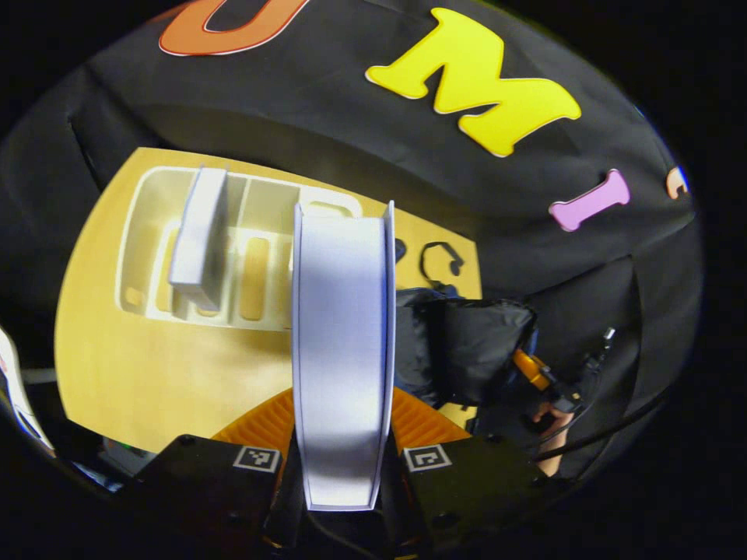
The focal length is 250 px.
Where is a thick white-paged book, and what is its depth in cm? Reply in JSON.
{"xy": [341, 350], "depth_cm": 9.3}
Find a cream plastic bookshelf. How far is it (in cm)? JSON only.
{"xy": [159, 226], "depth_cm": 34.8}
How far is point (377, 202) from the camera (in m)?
0.592
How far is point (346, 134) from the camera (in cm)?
38.0
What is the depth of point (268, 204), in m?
0.352
